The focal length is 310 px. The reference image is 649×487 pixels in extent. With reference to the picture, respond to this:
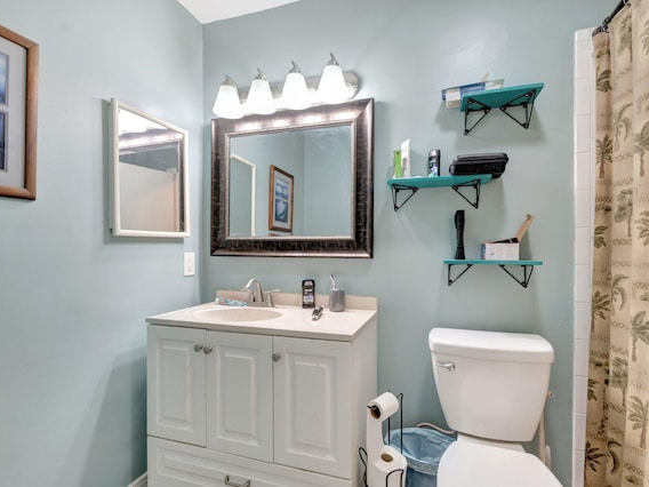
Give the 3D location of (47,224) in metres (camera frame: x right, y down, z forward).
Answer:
(-0.99, -0.07, 1.18)

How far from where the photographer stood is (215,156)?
1.85 metres

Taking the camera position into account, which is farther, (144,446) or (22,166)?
(144,446)

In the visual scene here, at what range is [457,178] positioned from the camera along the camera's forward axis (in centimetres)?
131

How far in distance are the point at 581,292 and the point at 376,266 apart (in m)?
0.87

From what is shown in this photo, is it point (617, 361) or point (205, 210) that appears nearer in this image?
point (617, 361)

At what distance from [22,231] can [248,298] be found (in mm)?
928

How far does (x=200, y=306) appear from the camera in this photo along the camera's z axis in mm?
1688

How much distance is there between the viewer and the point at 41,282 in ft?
3.81

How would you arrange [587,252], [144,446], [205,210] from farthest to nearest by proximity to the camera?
1. [205,210]
2. [144,446]
3. [587,252]

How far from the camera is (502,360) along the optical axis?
44.9 inches

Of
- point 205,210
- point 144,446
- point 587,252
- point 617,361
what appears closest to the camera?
point 617,361

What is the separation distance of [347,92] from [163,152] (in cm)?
97

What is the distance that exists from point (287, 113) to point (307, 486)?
1.69 metres

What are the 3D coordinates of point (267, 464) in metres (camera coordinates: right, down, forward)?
(-0.21, 0.85, 1.22)

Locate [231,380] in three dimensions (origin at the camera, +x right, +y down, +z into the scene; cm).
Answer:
(-37, 54, 127)

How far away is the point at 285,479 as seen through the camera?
3.93 feet

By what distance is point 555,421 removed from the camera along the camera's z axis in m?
1.29

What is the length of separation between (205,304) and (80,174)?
85 cm

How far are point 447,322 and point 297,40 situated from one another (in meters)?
1.65

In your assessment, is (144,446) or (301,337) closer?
(301,337)

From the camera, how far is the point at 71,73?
4.10ft

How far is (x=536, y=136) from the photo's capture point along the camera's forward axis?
1.32 metres
